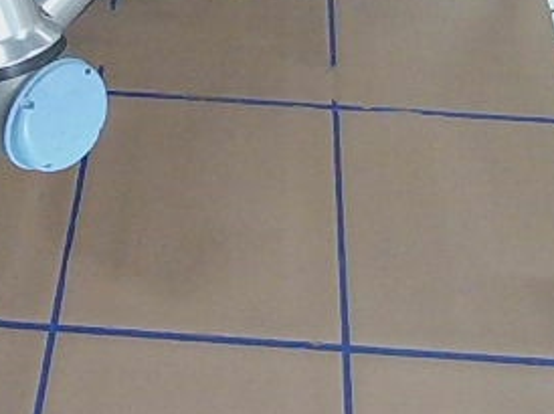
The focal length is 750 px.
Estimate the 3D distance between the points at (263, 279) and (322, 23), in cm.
51.2
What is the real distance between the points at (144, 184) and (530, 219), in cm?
58.3
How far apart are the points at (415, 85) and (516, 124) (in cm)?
17.1
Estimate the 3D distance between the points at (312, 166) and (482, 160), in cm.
27.1
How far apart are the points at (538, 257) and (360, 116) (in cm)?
33.7
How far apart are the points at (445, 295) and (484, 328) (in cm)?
6.4
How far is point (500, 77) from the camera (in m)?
1.27
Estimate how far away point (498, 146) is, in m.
1.19
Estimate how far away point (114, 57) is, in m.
1.30
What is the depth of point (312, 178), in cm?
115.6
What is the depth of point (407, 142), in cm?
119.5
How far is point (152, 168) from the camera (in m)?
1.17
